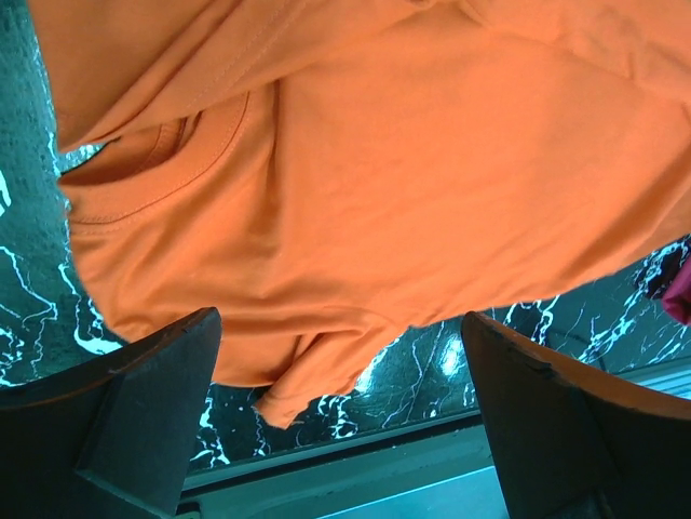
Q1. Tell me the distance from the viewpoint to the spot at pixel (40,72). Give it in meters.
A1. Close to 0.182 meters.

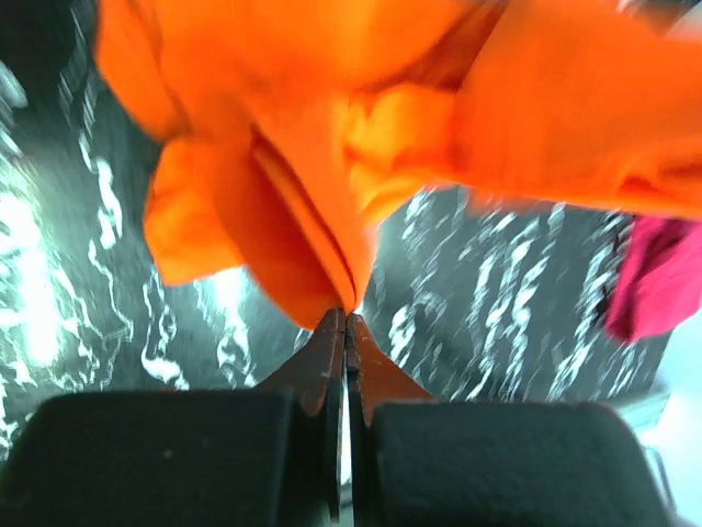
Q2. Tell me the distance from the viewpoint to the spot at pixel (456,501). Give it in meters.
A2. Close to 0.029 meters.

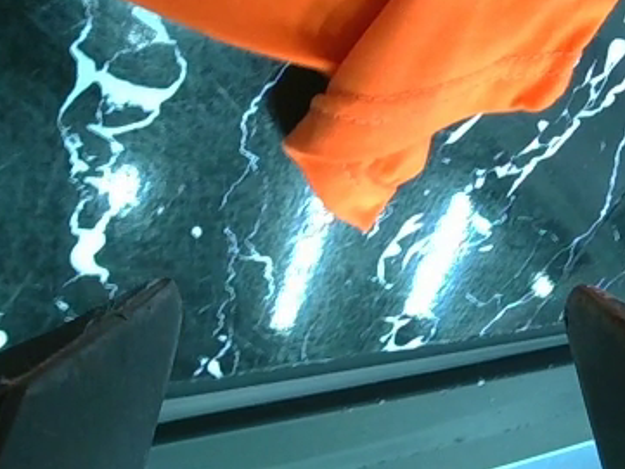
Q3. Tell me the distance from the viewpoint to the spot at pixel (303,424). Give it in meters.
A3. Close to 0.321 meters.

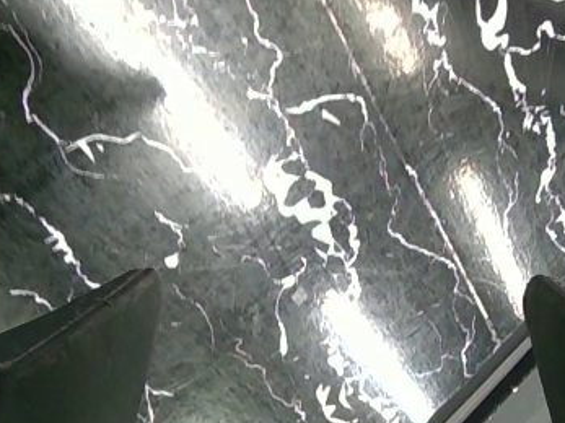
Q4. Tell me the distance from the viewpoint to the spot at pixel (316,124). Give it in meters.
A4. Close to 0.277 meters.

